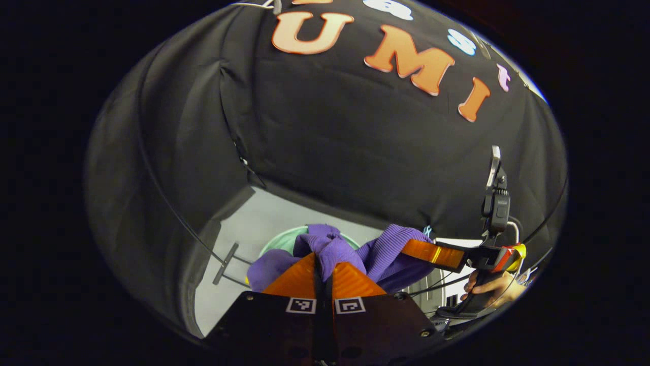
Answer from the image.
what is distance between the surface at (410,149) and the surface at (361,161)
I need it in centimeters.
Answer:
approx. 24.5 cm
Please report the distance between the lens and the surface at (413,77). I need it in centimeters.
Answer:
approx. 41.2 cm
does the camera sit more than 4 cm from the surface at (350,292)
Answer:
yes
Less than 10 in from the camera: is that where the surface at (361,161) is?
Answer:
no
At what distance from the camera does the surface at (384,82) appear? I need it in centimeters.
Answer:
approx. 44.4 cm
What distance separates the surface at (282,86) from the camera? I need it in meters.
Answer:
approx. 0.525 m
